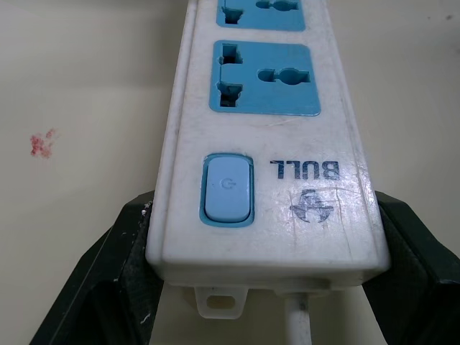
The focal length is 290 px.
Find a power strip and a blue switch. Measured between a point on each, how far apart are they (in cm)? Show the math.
Power strip: at (266, 205), depth ~ 6.8 cm
Blue switch: at (227, 200), depth ~ 6.8 cm
Gap across the image ~ 0.9 cm
Depth gap = 6.8 - 6.8 = 0.0 cm
Total distance = sqrt(gap across the image**2 + depth gap**2) = sqrt(0.9**2 + 0.0**2) = 0.9 cm
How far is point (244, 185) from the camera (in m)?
0.070
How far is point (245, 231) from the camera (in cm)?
6.5
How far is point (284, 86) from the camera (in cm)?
8.8
